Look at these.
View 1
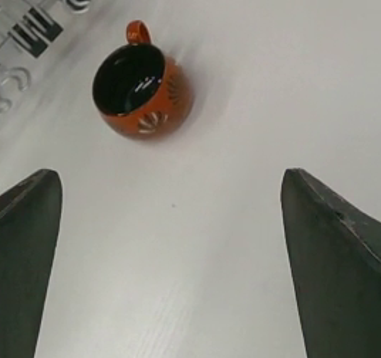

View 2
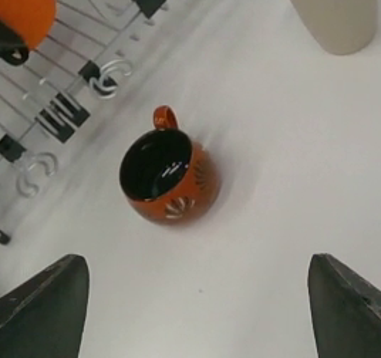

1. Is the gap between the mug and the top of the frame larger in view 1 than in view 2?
no
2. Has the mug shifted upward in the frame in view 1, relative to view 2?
yes
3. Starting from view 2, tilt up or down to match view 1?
down
